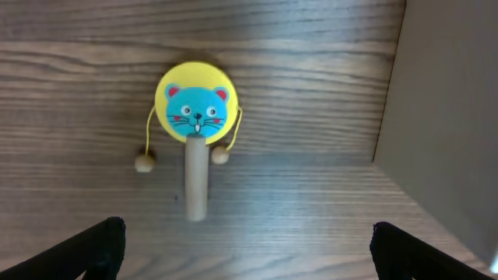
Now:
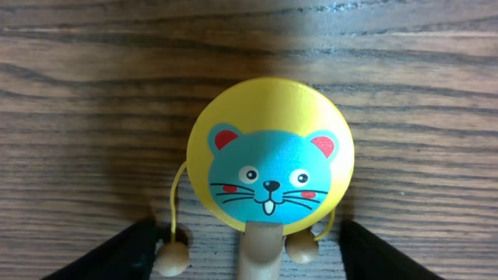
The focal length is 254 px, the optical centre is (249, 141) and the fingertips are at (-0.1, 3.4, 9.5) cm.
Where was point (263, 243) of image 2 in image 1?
[195, 147]
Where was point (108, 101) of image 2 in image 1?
[114, 75]
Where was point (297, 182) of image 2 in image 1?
[210, 114]
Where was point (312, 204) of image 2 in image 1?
[219, 126]
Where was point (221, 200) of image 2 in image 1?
[173, 124]
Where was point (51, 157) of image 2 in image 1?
[83, 106]
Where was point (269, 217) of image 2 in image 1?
[198, 134]
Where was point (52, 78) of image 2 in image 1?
[86, 63]
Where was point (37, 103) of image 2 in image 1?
[77, 76]
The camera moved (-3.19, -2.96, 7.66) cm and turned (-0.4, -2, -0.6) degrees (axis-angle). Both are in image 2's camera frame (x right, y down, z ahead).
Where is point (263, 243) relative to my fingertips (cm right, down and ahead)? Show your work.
In image 1: (195, 147)
Lens distortion: small
Corrected for the turn = (195, 147) rotated by (0.4, 2, 0.6) degrees = (204, 145)
Parallax in y = 145 - 243 = -98 px
Pixels from centre = 145 - 141 = 4 px
Depth = (focal length × move down - pixels from centre × move ahead) / parallax = (254 × (-2.96) - 4 × 7.66) / (-98) = (-751.84 - 30.64) / (-98) = -782.48 / (-98) = 8.0 cm
Right of the camera = (x - centre x) × depth / focal length = (263 - 249) × 8.0 / 254 = 0.4 cm
Down from the camera = (y - centre y) × depth / focal length = (243 - 141) × 8.0 / 254 = 3.2 cm
From the fingertips = (right, down, depth) - fingertips = (0.4, 3.2, 8.0) - (-0.1, 3.4, 9.5) = (0.5, -0.2, -1.5) cm
Would the fingertips close on that exact spot? yes
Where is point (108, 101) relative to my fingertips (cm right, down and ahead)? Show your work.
In image 1: (114, 75)
Lens distortion: small
Corrected for the turn = (114, 75) rotated by (0.4, 2, 0.6) degrees = (126, 73)
Parallax in y = 73 - 101 = -28 px
Pixels from centre = 73 - 141 = -68 px
Depth = (focal length × move down - pixels from centre × move ahead) / parallax = (254 × (-2.96) - (-68) × 7.66) / (-28) = (-751.84 - (-520.88)) / (-28) = -230.96 / (-28) = 8.2 cm
Right of the camera = (x - centre x) × depth / focal length = (108 - 249) × 8.2 / 254 = -4.6 cm
Down from the camera = (y - centre y) × depth / focal length = (101 - 141) × 8.2 / 254 = -1.3 cm
From the fingertips = (right, down, depth) - fingertips = (-4.6, -1.3, 8.2) - (-0.1, 3.4, 9.5) = (-4.5, -4.7, -1.3) cm
Would the fingertips close on that exact spot? no
